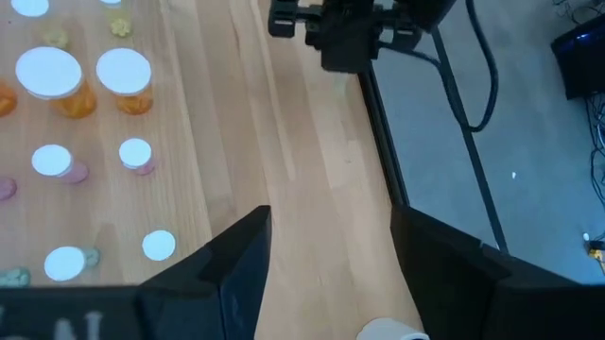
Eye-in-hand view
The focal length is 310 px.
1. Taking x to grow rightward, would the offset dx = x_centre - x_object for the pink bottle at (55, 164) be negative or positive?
positive
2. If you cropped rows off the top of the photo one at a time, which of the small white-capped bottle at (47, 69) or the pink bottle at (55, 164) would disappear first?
the small white-capped bottle
